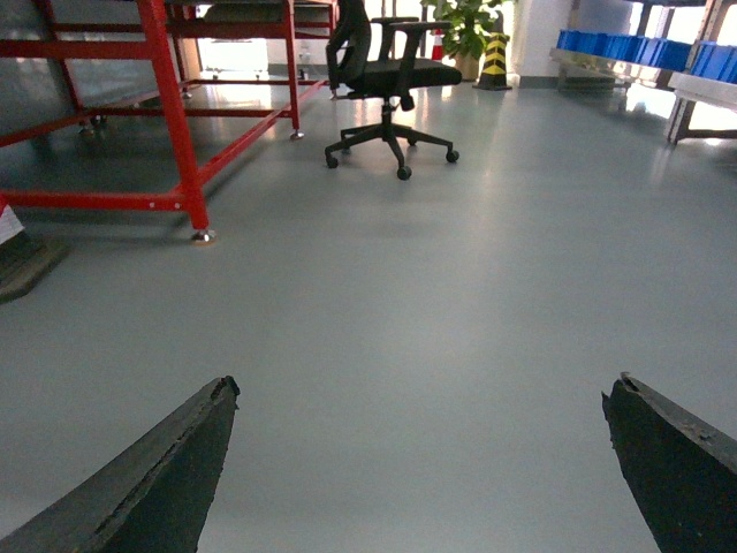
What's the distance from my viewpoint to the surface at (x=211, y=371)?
Relative to the camera, the surface at (x=211, y=371) sits at a depth of 0.98 m.
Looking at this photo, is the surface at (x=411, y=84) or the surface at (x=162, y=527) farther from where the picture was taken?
Of the two, the surface at (x=411, y=84) and the surface at (x=162, y=527), the farther is the surface at (x=411, y=84).
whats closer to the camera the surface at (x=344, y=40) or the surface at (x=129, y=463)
For the surface at (x=344, y=40) versus the surface at (x=129, y=463), closer to the camera is the surface at (x=129, y=463).
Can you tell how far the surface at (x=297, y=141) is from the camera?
The surface at (x=297, y=141) sits 2.64 m from the camera.
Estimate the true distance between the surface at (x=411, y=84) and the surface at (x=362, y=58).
The estimated distance from the surface at (x=362, y=58) to the surface at (x=411, y=84) is 0.23 m.
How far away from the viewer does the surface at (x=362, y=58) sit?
In this image, the depth of the surface at (x=362, y=58) is roughly 1.93 m.
